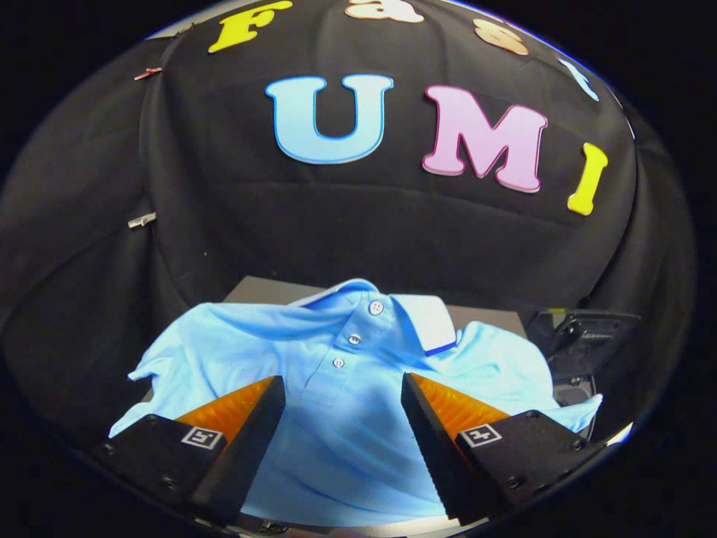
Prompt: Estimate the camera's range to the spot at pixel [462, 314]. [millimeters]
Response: 286 millimeters, roughly.

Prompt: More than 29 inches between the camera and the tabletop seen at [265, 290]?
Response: nope

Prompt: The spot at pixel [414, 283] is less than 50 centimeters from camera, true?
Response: nope

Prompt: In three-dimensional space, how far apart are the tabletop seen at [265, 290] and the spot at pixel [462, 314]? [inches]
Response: That's roughly 10.5 inches.

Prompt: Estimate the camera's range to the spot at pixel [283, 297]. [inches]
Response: The depth is 12.2 inches.

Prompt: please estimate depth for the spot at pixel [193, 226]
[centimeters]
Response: About 65.8 centimeters from the camera.

